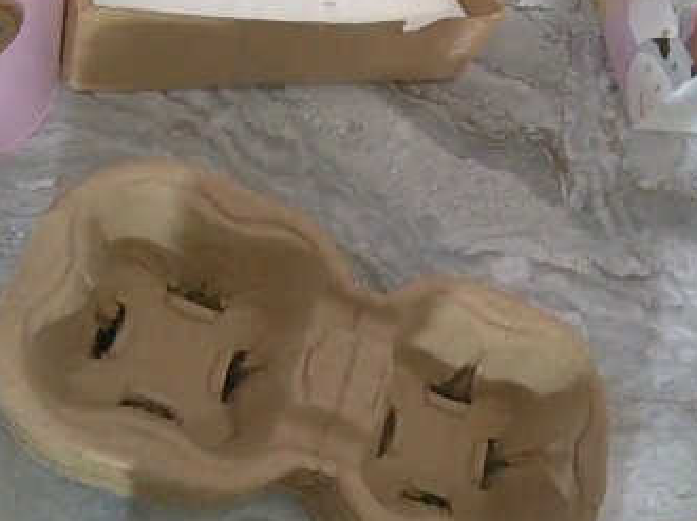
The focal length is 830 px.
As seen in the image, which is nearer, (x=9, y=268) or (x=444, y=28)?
(x=9, y=268)

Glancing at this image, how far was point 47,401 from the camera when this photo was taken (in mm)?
250

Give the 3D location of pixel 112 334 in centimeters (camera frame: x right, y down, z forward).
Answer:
(-8.4, 2.7, 30.8)

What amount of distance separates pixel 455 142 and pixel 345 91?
6.5 centimetres

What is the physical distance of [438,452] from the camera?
0.330m

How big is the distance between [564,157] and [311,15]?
0.168m

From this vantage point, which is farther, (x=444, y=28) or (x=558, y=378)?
(x=444, y=28)

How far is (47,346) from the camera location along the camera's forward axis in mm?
270

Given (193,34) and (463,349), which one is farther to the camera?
(193,34)

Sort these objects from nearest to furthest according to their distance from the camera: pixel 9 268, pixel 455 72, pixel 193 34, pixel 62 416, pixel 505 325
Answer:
1. pixel 62 416
2. pixel 505 325
3. pixel 9 268
4. pixel 193 34
5. pixel 455 72

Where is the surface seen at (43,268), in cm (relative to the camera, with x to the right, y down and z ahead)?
(-9.2, 0.3, 26.5)

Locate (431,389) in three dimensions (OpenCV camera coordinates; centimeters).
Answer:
(3.5, 5.3, 33.9)

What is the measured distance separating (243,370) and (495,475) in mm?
109

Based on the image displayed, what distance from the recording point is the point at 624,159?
49.4cm

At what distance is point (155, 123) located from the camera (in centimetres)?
39.5

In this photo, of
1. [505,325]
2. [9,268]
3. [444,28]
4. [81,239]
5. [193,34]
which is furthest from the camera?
[444,28]

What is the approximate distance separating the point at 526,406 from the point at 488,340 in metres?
0.038

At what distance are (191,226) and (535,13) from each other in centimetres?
31.0

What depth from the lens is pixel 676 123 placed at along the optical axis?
50.7 centimetres

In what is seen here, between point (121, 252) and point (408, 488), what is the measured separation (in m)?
0.138

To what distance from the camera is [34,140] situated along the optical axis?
0.372 m

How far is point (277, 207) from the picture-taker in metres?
0.302

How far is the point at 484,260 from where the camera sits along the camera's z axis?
427 mm
